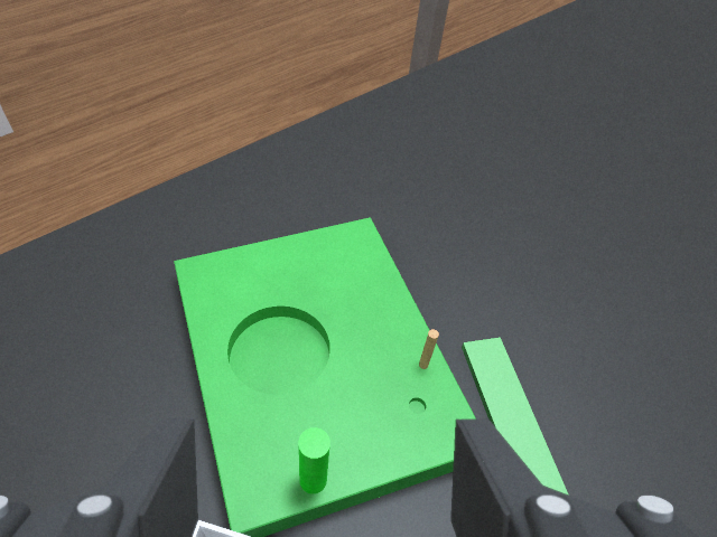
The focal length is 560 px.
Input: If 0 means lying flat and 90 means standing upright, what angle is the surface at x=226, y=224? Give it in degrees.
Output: 0°
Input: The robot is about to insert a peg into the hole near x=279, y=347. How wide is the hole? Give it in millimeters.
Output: 50 millimeters
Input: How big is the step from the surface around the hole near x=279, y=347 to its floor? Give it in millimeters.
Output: 10 millimeters
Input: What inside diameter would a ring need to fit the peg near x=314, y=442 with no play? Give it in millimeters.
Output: 11 millimeters
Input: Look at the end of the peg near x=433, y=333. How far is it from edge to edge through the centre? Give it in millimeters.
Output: 5 millimeters
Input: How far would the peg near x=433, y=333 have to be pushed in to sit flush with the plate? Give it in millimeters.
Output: 27 millimeters
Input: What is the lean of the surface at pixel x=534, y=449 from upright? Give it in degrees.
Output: 90°
